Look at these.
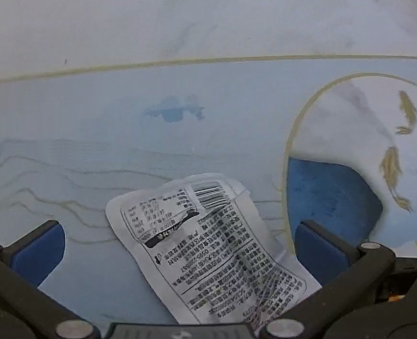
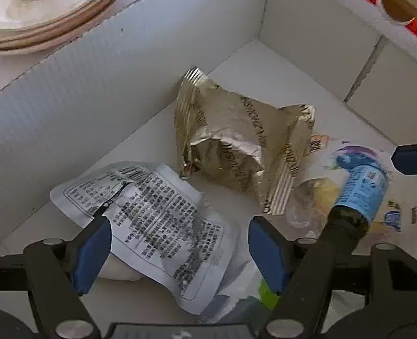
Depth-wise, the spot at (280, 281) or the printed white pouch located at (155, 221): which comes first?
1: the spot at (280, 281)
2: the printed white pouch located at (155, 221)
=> 1
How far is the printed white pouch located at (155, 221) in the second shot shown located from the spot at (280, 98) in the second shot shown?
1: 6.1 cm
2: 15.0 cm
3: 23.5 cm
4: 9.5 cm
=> 2
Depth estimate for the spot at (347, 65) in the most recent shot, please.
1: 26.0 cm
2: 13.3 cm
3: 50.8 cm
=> 1
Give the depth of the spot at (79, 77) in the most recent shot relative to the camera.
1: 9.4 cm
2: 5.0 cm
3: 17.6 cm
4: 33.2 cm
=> 3
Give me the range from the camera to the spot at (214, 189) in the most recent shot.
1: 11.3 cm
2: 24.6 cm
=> 2
